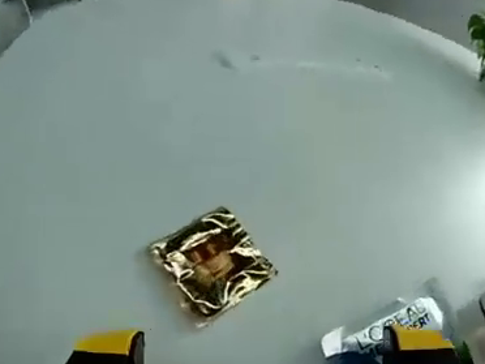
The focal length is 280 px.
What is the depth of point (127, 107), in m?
0.25
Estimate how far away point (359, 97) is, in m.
0.33
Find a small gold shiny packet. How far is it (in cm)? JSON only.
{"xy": [215, 264], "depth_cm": 17.1}
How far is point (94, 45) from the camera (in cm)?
33.5
